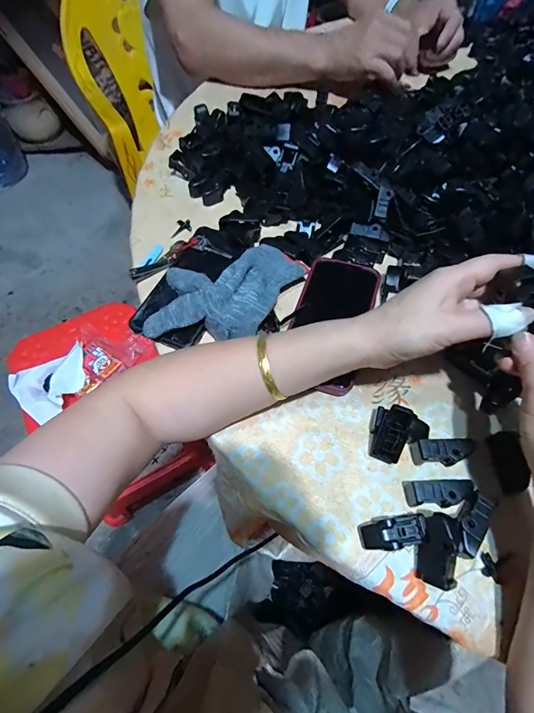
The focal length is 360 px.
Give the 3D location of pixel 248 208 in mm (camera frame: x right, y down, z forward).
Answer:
(-24, -186, 467)

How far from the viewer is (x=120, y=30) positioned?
3.948 ft

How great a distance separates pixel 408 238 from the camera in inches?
17.07

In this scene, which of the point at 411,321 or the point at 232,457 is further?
the point at 232,457

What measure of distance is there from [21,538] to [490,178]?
530mm

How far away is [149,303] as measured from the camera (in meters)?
0.393

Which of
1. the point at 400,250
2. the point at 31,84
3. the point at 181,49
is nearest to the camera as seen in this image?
the point at 400,250

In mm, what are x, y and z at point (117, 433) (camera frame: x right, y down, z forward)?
(-122, 63, 290)

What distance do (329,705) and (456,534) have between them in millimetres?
336

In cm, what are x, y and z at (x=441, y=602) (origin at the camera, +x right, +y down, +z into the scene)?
(12.9, 18.2, 26.4)

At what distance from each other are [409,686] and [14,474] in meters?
0.523

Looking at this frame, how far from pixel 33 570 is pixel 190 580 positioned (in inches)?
13.42

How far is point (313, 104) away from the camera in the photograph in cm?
60.8

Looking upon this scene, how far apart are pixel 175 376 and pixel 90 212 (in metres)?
1.779

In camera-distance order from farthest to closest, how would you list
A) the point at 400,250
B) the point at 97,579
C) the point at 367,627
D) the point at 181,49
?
the point at 181,49, the point at 367,627, the point at 400,250, the point at 97,579

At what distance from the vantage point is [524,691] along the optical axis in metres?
0.222

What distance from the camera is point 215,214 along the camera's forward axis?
0.491 metres

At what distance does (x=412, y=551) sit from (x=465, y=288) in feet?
0.665

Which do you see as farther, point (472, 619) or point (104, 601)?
point (472, 619)

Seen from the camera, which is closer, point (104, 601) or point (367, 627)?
point (104, 601)

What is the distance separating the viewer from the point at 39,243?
1671 millimetres

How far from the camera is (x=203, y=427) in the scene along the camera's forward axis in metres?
0.312

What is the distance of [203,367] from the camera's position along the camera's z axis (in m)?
0.310
